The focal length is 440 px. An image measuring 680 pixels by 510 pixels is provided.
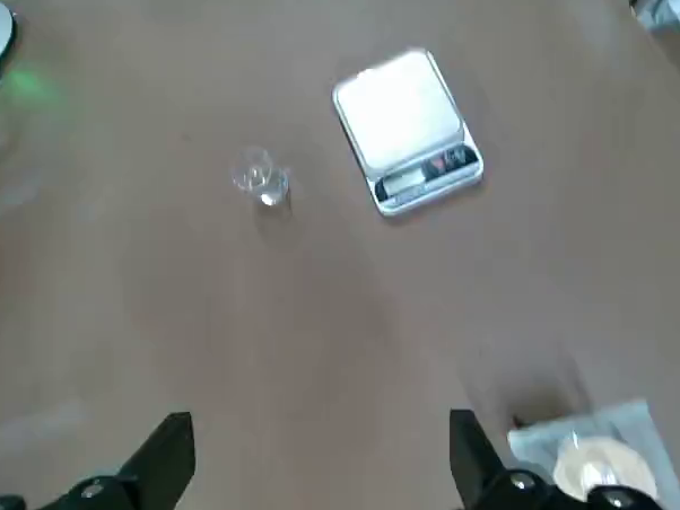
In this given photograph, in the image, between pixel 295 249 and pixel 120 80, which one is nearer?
pixel 295 249

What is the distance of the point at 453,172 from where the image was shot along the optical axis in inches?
22.59

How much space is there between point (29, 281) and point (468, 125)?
0.729 m

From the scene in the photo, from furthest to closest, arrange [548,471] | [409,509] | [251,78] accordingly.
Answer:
[251,78] > [409,509] > [548,471]

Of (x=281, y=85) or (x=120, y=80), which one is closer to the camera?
(x=281, y=85)

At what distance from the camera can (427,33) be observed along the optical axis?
0.641 meters

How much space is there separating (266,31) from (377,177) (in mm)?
329

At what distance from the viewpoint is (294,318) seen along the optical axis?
60.5cm

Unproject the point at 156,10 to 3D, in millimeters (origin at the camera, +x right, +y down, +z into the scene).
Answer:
(-321, -428, 771)

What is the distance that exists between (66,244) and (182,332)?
0.265 meters

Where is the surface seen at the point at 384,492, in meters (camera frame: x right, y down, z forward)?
(0.055, 0.295, 0.535)

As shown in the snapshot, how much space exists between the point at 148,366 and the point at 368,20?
0.615 metres

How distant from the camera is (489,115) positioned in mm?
596

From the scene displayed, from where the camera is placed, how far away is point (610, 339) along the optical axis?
51.0cm

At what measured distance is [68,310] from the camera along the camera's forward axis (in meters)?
0.692

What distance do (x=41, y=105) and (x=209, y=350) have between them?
558 millimetres

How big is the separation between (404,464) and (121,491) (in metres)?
0.503

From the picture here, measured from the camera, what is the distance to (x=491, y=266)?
0.557 metres

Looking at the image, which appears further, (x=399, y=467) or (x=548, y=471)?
(x=399, y=467)

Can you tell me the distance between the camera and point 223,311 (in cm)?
63.1

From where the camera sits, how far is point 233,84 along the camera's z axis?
0.703 meters

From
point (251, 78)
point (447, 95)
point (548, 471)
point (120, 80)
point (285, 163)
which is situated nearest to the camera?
point (548, 471)

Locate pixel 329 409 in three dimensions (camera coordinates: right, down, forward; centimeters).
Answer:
(-1.4, 20.2, 57.0)
